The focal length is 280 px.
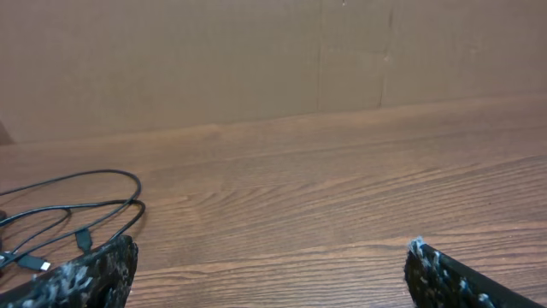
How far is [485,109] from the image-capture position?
59.2 centimetres

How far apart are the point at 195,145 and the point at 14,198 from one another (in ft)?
0.935

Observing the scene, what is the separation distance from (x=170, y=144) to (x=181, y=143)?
0.078 feet

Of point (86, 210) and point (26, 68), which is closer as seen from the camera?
point (86, 210)

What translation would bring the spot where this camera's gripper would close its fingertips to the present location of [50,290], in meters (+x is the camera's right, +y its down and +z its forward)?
(-0.048, -0.004, -0.034)

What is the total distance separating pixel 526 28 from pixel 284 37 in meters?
0.526

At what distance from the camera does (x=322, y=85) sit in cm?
60.2

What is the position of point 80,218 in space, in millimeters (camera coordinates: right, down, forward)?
(-262, 86, 372)

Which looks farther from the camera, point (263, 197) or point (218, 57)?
point (218, 57)

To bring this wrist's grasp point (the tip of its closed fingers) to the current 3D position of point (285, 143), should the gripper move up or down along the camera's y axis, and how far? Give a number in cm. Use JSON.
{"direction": "up", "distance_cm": 5.5}

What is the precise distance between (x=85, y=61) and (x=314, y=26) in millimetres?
450

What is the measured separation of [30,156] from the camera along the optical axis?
54.3cm

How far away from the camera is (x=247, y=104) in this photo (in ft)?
1.981

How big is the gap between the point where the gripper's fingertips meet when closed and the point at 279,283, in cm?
19.6

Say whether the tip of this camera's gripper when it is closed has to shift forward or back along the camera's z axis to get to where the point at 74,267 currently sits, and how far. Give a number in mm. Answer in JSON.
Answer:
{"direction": "back", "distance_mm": 26}

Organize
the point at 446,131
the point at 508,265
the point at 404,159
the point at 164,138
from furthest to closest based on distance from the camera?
the point at 164,138
the point at 446,131
the point at 404,159
the point at 508,265

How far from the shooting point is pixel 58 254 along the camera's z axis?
31.8 cm

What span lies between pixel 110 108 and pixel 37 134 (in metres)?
0.178

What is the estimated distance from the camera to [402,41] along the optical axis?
1.892ft

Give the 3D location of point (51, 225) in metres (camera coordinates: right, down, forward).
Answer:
(-0.295, 0.093, 0.364)

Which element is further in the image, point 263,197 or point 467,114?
point 467,114

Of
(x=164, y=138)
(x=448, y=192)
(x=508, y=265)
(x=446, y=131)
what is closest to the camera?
(x=508, y=265)

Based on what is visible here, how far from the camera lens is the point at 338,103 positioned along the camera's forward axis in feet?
2.049

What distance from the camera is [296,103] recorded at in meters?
0.614

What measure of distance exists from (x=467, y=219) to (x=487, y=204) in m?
0.045

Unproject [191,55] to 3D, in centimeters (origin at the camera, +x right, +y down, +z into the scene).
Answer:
(-16.3, -19.6, 54.5)

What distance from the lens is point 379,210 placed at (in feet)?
1.144
